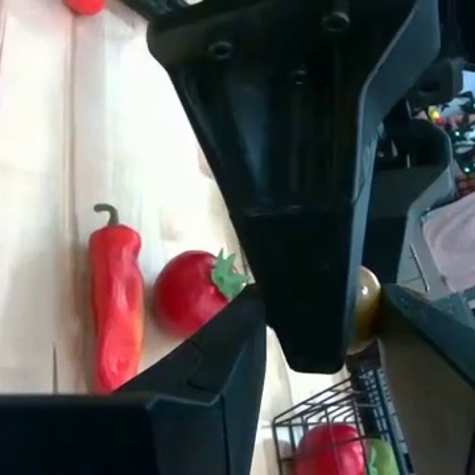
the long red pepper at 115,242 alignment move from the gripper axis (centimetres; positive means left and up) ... (+12.6, -4.9)
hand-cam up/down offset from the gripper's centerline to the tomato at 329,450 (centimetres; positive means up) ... -22.8
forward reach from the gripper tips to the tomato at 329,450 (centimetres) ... 16.6
